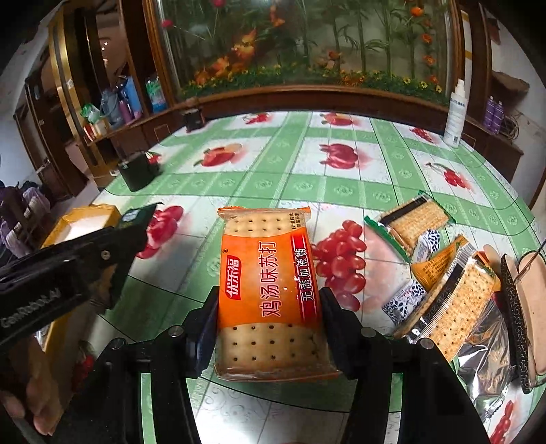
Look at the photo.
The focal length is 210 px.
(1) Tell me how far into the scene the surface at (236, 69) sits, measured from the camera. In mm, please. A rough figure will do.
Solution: 918 mm.
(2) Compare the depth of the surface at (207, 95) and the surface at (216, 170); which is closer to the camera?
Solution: The surface at (216, 170).
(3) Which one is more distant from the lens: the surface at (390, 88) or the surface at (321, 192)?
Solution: The surface at (390, 88).
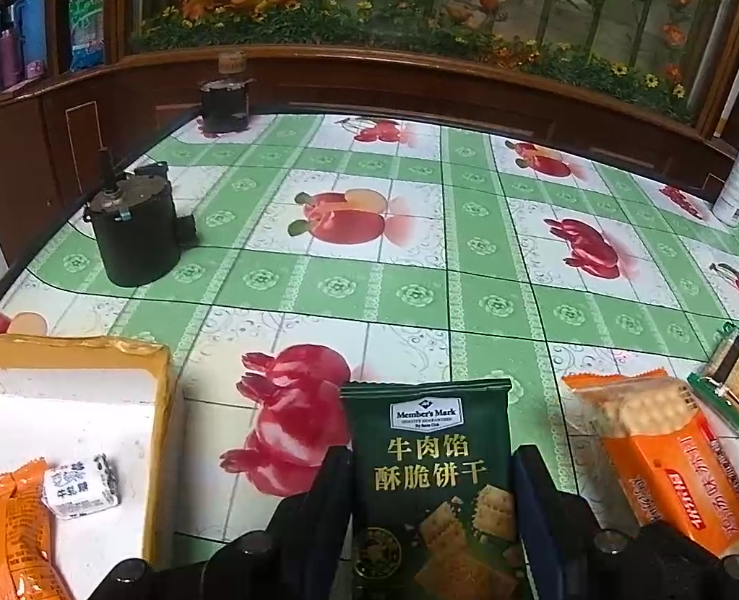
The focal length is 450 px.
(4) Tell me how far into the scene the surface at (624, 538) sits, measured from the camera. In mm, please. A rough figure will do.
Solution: 66 mm.
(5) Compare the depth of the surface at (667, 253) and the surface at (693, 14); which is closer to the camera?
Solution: The surface at (667, 253).
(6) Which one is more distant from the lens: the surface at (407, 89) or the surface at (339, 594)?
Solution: The surface at (407, 89).
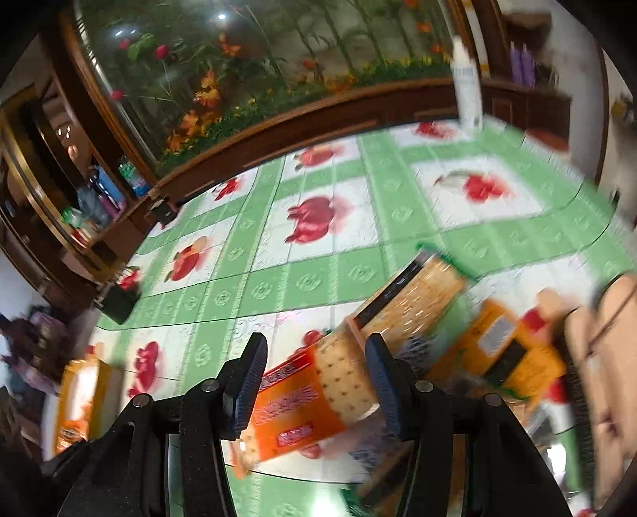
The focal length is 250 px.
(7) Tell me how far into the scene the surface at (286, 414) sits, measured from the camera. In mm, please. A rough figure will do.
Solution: 124 mm.
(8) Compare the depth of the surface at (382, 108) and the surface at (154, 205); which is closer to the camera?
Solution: The surface at (154, 205).
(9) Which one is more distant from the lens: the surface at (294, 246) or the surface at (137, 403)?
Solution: The surface at (294, 246).
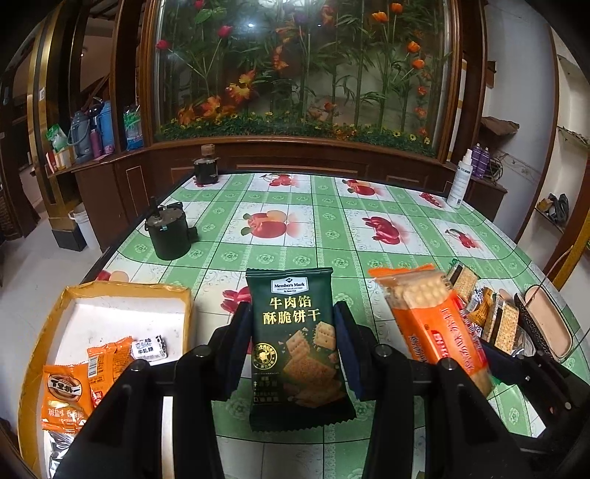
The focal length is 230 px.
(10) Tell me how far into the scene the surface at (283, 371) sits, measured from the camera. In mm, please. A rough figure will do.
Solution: 99 mm.
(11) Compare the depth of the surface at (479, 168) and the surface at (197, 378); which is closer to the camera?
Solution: The surface at (197, 378).
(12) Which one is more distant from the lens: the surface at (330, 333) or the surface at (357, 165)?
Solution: The surface at (357, 165).
